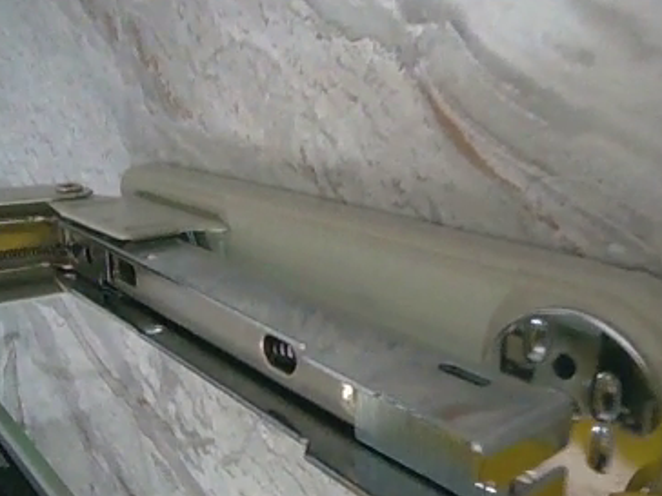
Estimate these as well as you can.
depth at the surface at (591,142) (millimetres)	94
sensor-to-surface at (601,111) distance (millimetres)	92
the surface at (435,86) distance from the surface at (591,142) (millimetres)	30
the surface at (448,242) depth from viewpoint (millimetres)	110
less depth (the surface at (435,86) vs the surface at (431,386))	surface at (431,386)
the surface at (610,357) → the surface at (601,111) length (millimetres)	33
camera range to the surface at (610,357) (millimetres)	84
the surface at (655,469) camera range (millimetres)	83
